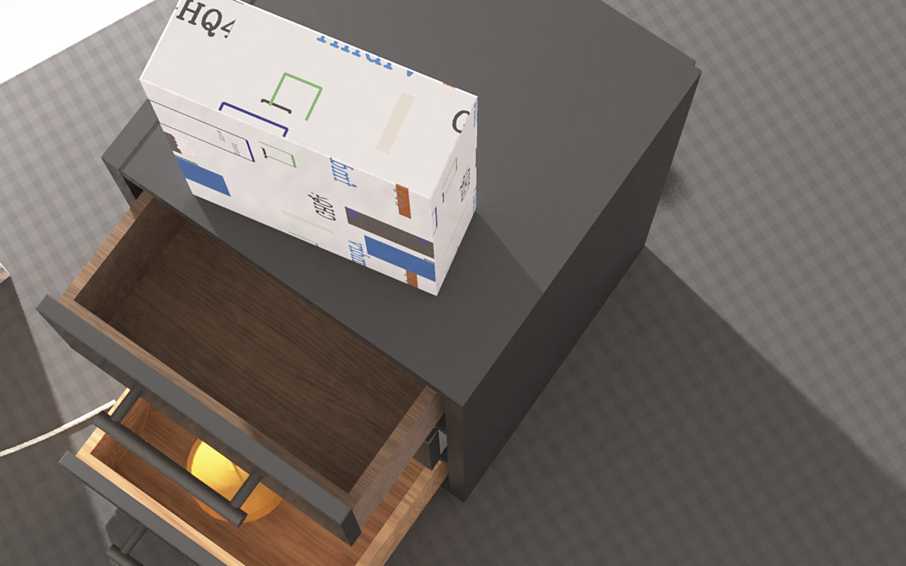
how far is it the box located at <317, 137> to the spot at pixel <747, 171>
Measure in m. 0.72 meters
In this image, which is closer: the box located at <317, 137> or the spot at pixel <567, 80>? The box located at <317, 137>
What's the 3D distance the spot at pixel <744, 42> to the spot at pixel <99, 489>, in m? 0.68 meters
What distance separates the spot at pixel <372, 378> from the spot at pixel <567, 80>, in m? 0.25 meters
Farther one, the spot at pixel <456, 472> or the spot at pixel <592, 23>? The spot at pixel <456, 472>
